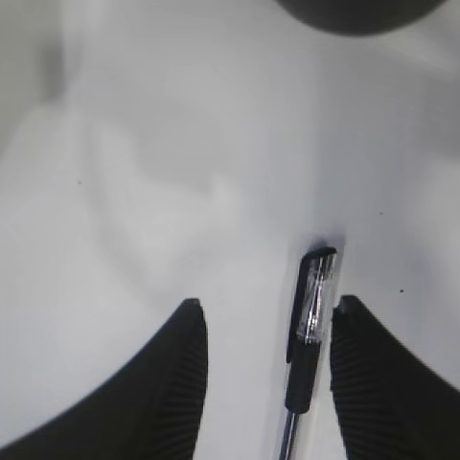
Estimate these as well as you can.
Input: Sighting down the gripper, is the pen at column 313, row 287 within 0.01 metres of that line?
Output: no
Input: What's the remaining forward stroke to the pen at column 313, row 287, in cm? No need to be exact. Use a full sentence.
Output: The forward distance from the fingertips along the gripper's pointing direction to the pen at column 313, row 287 is 5 centimetres.
